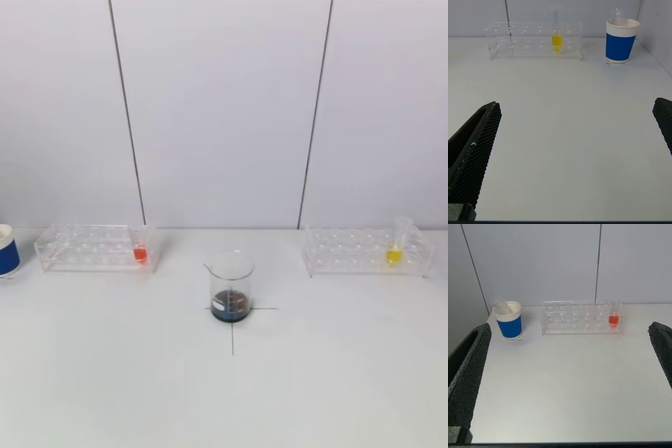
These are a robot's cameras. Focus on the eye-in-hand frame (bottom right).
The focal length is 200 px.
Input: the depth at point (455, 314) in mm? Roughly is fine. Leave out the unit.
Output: 805
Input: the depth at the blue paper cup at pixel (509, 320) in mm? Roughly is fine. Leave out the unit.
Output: 546
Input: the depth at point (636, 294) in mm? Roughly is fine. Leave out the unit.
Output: 699
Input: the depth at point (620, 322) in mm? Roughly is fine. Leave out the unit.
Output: 617
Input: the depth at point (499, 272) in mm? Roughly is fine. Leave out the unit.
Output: 670
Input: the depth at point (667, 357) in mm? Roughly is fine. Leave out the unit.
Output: 102
